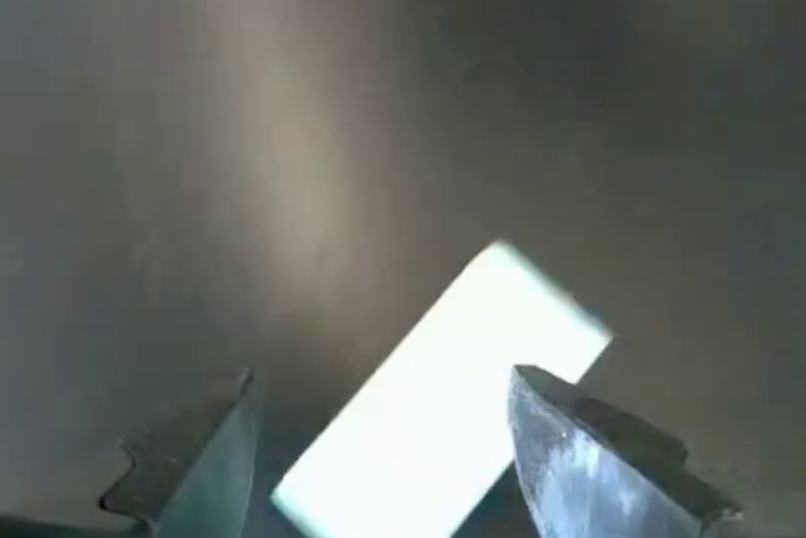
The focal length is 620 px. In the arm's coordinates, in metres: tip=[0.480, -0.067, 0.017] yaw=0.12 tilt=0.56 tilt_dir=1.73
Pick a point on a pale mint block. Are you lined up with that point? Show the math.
Pale mint block: pixel (441, 416)
Going straight down, the gripper lands at: (386, 399)
Offset right in the picture: about 0.011 m
Offset up in the picture: about -0.003 m
Picture right, in the arm's axes = (cos(yaw), sin(yaw)) = (cos(0.12), sin(0.12)) = (0.993, 0.120)
Picture up, in the arm's axes = (-sin(yaw), cos(yaw)) = (-0.120, 0.993)
Move = offset right * picture right + offset up * picture up = 0.011 * (0.993, 0.120) + (-0.003) * (-0.120, 0.993) = (0.011, -0.002) m
New position = tip + move = (0.480, -0.067) + (0.011, -0.002) = (0.491, -0.069) m
Length of the move = sqrt(0.011^2 + (-0.002)^2) = 0.011 m
Lined up (within 0.02 m)? 0.011 < 0.02, so yes
